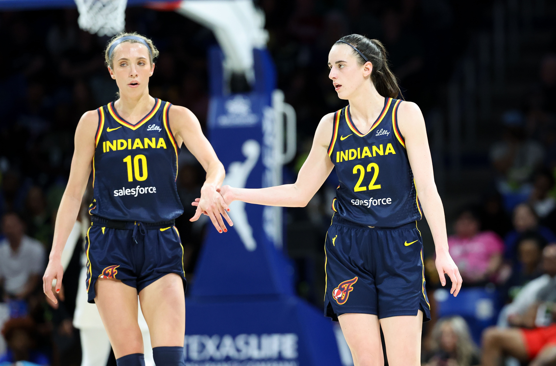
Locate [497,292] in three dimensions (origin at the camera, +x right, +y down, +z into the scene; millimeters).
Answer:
(2561, 1274, 17016)

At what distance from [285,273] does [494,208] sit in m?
5.58

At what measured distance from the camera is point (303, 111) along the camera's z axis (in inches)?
939

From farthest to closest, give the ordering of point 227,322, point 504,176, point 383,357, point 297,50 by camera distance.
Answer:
point 297,50, point 504,176, point 227,322, point 383,357

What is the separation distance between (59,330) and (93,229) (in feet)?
16.3

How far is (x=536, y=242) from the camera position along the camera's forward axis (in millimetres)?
16906

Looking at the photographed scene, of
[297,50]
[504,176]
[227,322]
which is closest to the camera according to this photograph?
[227,322]

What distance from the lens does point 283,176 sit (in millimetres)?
19750

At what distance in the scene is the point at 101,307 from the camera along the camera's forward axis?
8.15 metres

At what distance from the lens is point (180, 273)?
27.3 ft

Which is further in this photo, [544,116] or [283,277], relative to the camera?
[544,116]

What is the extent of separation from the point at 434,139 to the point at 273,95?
8.19 m

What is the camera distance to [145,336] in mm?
10750

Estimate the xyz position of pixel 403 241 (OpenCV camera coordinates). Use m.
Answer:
(0.68, 0.31, 7.87)

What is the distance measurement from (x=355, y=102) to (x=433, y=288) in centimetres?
937

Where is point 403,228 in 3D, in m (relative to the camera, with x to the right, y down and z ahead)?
(0.68, 0.25, 7.93)

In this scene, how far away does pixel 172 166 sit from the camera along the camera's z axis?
8.58m

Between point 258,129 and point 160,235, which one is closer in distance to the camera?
point 160,235

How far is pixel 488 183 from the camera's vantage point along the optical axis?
75.4 feet

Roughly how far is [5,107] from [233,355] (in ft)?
43.0

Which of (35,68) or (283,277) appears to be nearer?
(283,277)

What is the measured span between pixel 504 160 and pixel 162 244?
1434cm

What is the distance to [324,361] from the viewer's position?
1427cm
